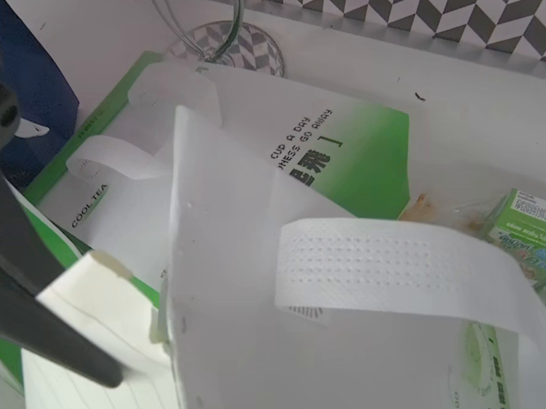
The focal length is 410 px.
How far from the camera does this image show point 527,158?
1.393 ft

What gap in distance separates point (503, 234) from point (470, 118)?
175 millimetres

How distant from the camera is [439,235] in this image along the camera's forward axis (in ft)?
0.478

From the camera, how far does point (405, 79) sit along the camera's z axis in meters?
0.472

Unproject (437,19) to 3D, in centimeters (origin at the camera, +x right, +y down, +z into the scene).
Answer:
(14.3, -15.5, 44.7)

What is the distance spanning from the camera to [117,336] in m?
0.094

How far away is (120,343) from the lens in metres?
0.095

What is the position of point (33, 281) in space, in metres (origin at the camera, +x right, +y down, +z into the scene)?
(-0.055, 0.016, 0.083)

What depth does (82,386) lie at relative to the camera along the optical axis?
0.105 m

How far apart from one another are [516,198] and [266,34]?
1.023 feet

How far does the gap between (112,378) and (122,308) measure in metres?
0.021

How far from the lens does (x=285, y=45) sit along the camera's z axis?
1.625ft

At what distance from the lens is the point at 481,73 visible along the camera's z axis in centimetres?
46.1

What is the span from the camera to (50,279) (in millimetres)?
86

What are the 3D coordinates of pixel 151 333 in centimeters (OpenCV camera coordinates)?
(-3.1, 3.1, 9.7)
